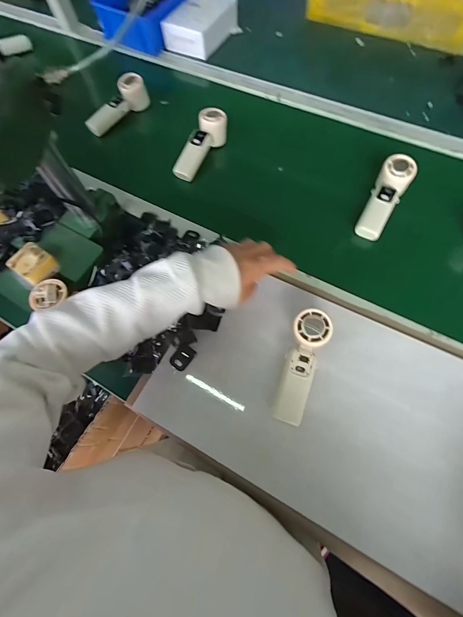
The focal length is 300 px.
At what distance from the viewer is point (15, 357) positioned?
30.6 cm

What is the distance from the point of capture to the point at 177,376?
1.542 feet

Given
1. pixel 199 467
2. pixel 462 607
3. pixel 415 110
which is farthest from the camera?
pixel 415 110

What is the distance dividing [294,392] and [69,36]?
3.784ft

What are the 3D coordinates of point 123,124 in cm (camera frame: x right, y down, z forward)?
(-26.0, -44.2, 73.1)

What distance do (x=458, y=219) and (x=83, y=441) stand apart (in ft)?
2.52

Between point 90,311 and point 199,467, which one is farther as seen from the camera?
point 199,467

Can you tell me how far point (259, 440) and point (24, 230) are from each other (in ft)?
1.74

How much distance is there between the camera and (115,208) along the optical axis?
57.1cm

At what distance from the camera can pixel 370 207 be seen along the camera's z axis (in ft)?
1.83

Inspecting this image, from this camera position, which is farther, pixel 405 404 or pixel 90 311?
pixel 405 404

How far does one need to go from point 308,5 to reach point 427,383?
106.1 centimetres

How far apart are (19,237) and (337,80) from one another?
809 mm

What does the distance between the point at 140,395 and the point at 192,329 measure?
128mm

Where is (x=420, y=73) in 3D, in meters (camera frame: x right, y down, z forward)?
(0.454, -0.563, 0.728)

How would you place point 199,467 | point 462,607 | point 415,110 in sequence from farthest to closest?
point 415,110, point 199,467, point 462,607

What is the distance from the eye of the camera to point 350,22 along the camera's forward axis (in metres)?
0.84

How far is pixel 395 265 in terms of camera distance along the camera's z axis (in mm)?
578

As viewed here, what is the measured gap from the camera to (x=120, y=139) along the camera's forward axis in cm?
73.3

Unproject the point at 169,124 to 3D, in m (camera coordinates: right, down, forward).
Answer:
(-0.150, -0.447, 0.735)

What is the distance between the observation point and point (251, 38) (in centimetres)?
82.5

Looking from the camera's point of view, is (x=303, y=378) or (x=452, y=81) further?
(x=452, y=81)

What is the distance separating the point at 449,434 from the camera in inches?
16.53
